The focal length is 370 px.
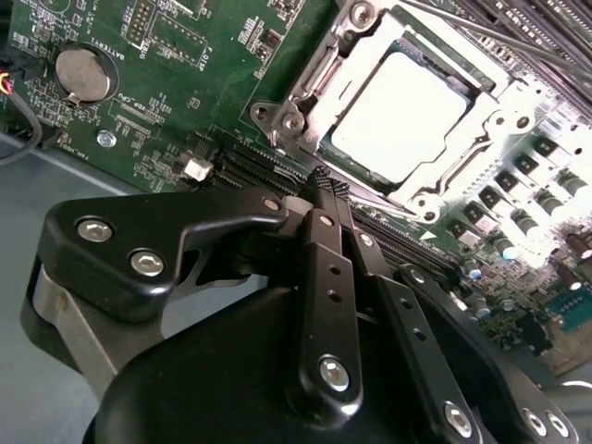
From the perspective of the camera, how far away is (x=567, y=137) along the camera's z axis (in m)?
0.16

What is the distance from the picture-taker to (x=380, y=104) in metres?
0.14

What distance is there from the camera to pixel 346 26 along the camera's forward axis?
0.423 feet

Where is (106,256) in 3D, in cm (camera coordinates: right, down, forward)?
(-3.5, 0.7, 6.8)

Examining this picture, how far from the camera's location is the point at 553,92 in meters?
0.14

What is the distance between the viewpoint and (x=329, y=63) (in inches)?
5.31

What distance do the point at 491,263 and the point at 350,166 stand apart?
0.328 feet

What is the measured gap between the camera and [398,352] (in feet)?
0.25

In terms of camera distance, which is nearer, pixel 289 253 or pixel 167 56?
pixel 289 253

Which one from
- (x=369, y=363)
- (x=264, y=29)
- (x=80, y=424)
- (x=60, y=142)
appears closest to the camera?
(x=369, y=363)

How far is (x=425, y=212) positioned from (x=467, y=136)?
0.04 meters

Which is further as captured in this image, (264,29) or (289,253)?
(264,29)

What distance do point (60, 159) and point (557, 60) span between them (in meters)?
0.21

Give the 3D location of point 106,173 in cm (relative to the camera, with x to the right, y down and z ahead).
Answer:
(-8.7, -2.2, 17.0)

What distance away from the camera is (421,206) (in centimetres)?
16.9

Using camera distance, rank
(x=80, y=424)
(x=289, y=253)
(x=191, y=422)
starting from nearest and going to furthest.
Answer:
(x=191, y=422) → (x=289, y=253) → (x=80, y=424)

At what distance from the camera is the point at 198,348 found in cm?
6.4

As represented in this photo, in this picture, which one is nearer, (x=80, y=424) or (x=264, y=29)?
(x=264, y=29)

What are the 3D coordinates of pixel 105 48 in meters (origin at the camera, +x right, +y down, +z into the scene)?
(-0.073, -0.066, 0.140)

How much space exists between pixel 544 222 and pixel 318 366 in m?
0.17

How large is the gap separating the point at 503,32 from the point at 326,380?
0.452 feet

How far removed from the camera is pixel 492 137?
15.1cm
